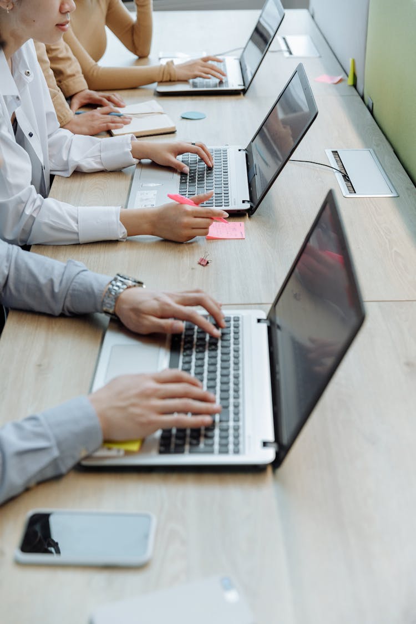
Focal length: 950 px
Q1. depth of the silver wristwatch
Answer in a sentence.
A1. The depth is 1.34 m.

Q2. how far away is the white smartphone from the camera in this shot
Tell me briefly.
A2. Around 1.07 m.

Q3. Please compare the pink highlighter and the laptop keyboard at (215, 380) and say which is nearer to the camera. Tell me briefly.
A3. Closer: the laptop keyboard

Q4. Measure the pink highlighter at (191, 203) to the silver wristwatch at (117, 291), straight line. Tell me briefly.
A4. ~0.30 m

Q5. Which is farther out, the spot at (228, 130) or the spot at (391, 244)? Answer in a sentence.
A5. It's the spot at (228, 130).

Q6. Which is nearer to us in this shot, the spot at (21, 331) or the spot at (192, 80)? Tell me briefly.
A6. The spot at (21, 331), it seems.

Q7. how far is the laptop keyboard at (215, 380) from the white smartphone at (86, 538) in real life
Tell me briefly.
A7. Close to 0.27 m.

